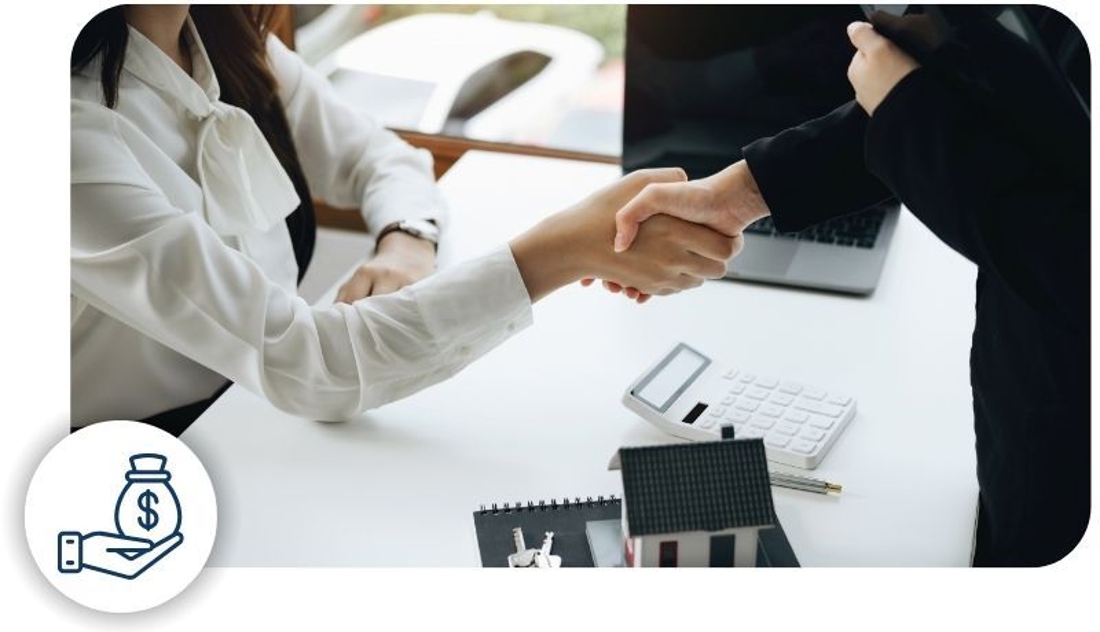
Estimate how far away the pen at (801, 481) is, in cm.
98.5
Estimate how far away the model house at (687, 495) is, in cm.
83.4
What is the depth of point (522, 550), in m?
0.905
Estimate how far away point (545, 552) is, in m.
0.902
